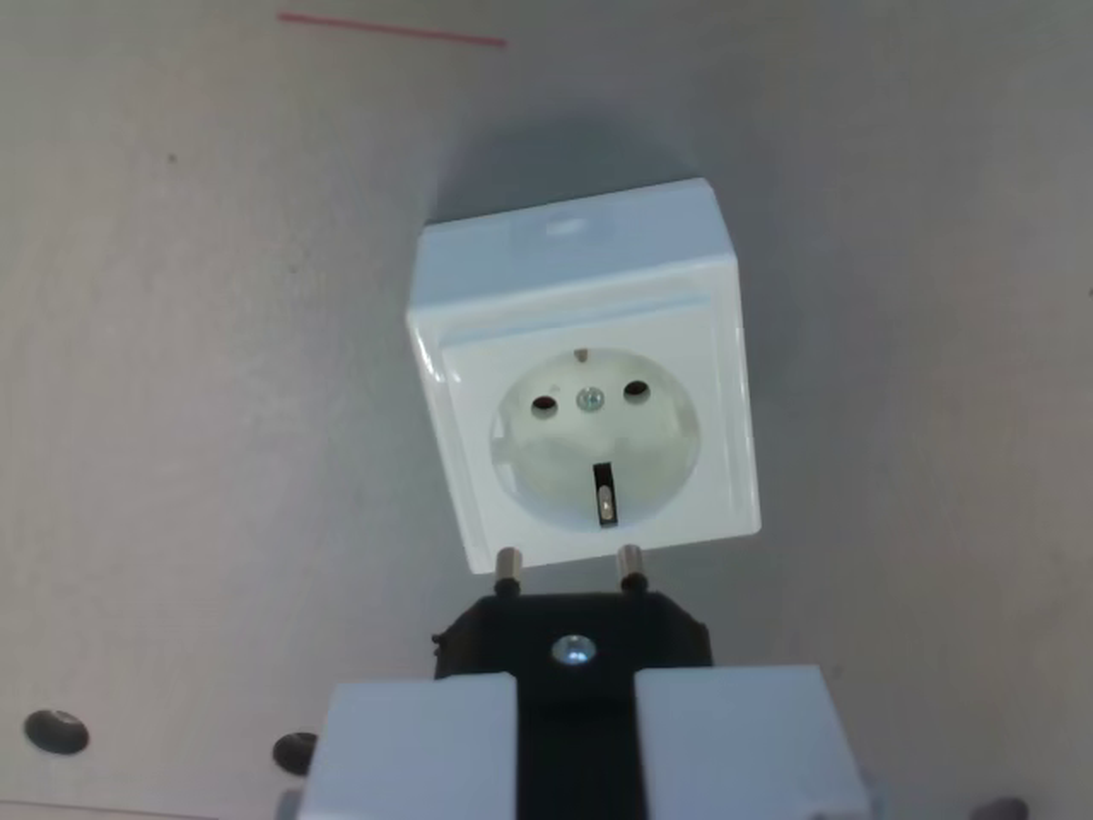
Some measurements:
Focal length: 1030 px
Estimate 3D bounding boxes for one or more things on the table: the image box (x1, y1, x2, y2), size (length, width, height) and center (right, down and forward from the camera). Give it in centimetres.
1. white power socket: [406, 179, 760, 572]; [6.0, 5.8, 5.0]; [0.8, -0.9, 21.4] cm

